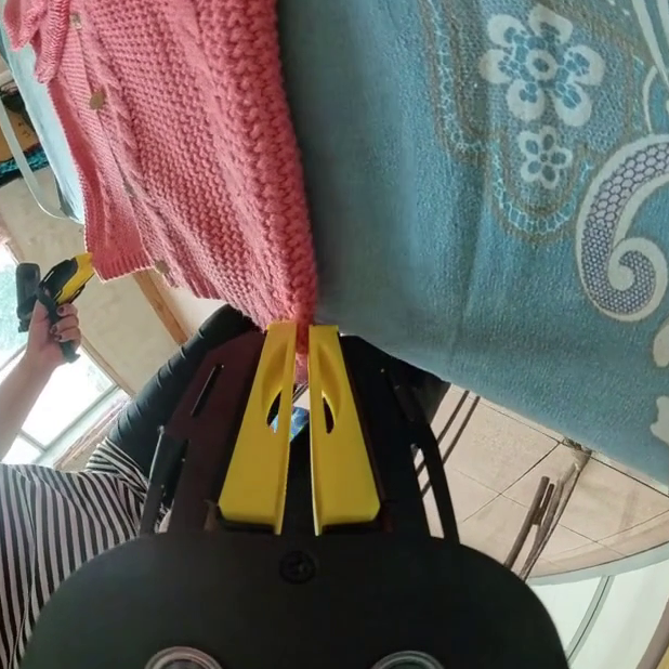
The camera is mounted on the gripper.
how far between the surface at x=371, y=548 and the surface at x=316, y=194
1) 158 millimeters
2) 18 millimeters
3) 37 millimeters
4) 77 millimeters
1) 158 millimeters
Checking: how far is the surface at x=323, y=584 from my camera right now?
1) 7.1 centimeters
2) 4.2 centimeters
2) 4.2 centimeters
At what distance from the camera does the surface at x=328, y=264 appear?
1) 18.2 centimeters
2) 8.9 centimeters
1) 18.2 centimeters
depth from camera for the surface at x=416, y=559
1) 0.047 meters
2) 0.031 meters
1) 0.047 meters
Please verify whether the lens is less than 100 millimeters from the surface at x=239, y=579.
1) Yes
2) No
1) Yes
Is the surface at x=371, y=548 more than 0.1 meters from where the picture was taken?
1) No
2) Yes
1) No
